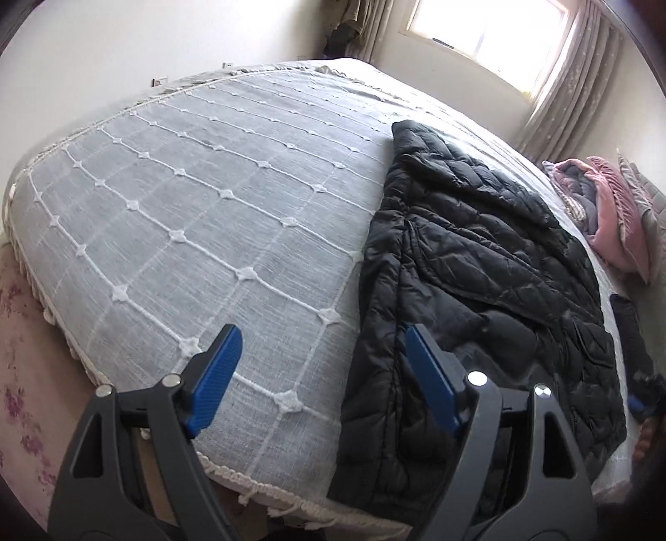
[INFO] lens-to-surface at (389, 255) distance: 21.5 cm
[INFO] grey-white tufted bedspread position in the image: (200, 199)
[INFO] pixel of the black quilted puffer jacket: (478, 266)
